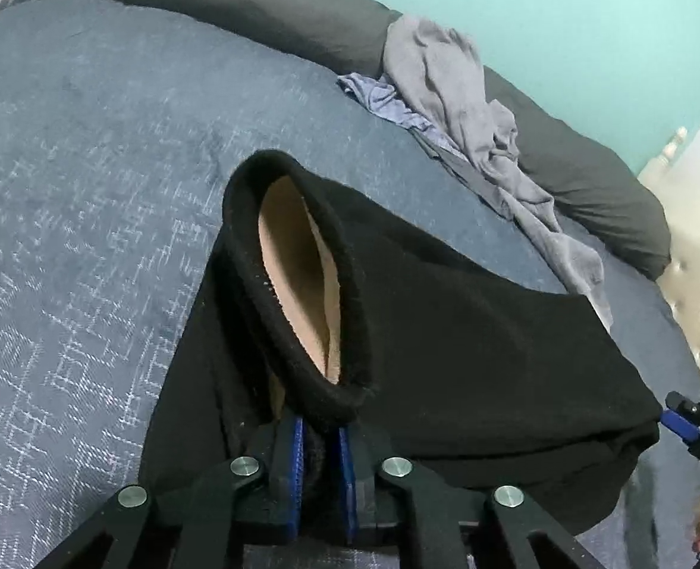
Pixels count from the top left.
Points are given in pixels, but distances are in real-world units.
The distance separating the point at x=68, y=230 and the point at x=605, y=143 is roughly 152 centimeters.
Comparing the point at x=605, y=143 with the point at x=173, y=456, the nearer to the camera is the point at x=173, y=456.
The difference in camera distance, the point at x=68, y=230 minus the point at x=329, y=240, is 3 centimeters.
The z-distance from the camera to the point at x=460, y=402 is 20 centimeters.
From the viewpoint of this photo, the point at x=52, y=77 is 25 centimeters away.
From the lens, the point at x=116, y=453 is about 11 centimeters away.
